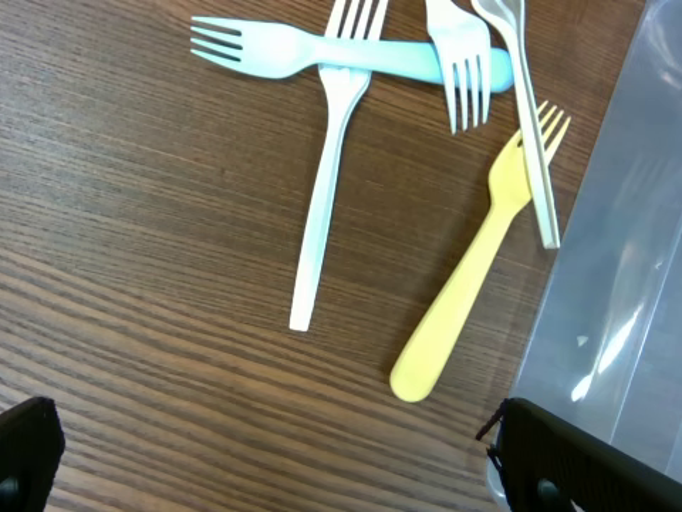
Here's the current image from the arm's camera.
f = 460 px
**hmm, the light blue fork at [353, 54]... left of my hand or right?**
Right.

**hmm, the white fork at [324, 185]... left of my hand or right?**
Right.

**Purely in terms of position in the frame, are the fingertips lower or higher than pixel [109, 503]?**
Higher.

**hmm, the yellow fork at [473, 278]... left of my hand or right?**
Right.

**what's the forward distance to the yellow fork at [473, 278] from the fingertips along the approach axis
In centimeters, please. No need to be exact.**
12 cm.

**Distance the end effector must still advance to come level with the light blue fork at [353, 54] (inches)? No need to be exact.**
6 in.

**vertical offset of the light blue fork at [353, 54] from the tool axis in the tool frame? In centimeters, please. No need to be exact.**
Up by 6 cm.

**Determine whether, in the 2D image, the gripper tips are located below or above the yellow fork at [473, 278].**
Below.

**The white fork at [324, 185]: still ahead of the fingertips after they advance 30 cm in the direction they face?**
No.

